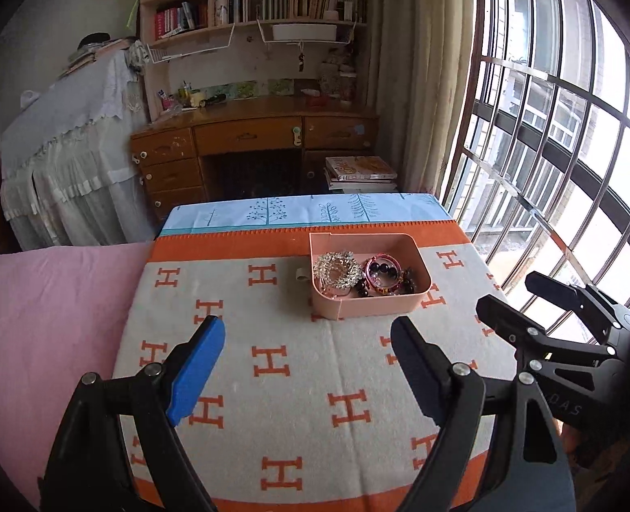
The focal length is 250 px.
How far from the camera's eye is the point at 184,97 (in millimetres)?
1121

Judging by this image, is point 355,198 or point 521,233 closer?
point 355,198

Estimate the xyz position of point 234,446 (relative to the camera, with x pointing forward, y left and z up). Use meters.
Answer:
(0.217, 0.090, -0.222)

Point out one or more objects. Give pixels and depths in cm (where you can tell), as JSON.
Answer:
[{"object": "barred window", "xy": [559, 154]}, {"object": "red bead bracelet", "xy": [382, 272]}, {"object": "pink open box", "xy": [372, 307], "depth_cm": 33.5}, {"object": "pink sheet", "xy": [51, 317]}, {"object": "wooden desk", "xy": [250, 134], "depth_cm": 98.9}]

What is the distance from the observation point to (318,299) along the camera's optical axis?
1.084ft

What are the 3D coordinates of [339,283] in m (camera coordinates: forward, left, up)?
(0.360, -0.035, -0.039)

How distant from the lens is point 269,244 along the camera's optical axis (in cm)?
45.4

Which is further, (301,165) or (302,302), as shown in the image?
(301,165)

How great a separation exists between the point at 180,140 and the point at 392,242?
1038mm

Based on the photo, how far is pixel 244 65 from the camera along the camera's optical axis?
45.16 inches

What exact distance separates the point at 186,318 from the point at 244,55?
59.88 inches

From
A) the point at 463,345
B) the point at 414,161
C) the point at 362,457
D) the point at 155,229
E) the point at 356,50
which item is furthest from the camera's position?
the point at 155,229

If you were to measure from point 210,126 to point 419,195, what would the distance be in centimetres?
89.9

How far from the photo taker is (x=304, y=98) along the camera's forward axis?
1178 millimetres

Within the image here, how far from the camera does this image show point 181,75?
1082 mm

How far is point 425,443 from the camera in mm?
218

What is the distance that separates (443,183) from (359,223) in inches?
17.47

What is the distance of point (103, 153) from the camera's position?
803 millimetres
